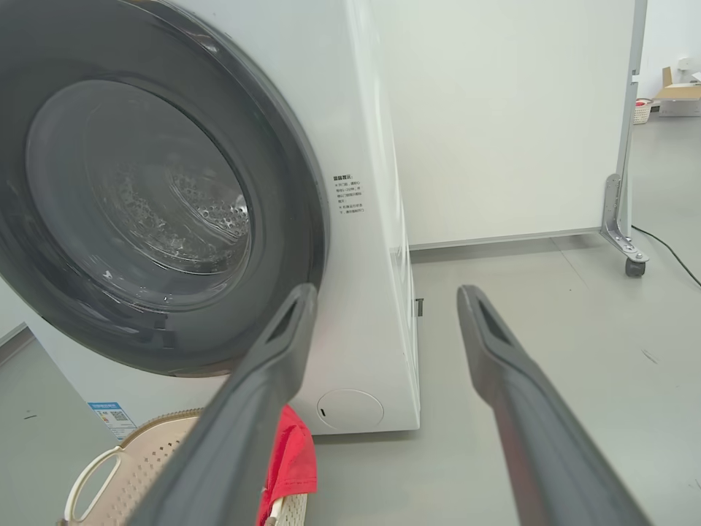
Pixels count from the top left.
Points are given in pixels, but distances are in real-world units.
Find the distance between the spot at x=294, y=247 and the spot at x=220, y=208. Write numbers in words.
twelve centimetres

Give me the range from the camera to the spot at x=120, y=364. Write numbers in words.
fifty-four centimetres

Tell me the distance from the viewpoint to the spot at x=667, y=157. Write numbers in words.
one hundred fifty-two centimetres

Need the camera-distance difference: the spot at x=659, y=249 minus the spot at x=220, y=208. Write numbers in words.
forty-six centimetres

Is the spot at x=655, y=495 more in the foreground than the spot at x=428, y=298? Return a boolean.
true

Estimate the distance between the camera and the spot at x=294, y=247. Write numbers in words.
thirty-eight centimetres

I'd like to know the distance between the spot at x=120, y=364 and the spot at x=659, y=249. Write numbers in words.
one hundred twenty-four centimetres

